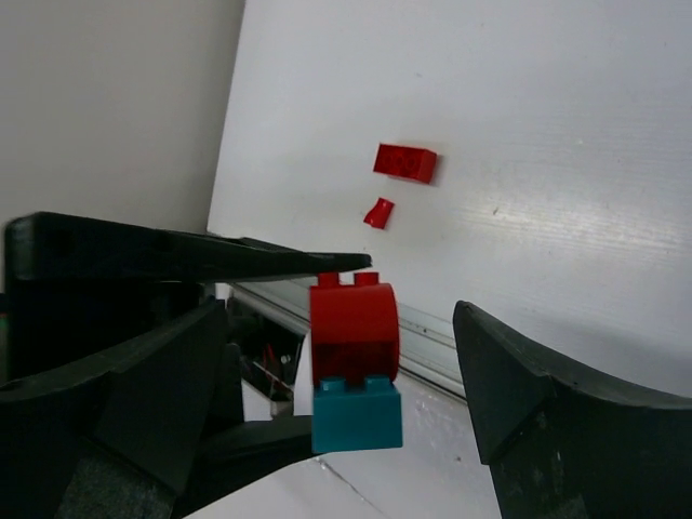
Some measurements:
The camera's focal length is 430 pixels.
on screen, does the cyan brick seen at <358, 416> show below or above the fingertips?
Below.
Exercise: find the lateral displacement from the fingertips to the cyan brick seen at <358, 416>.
Right 7 millimetres.
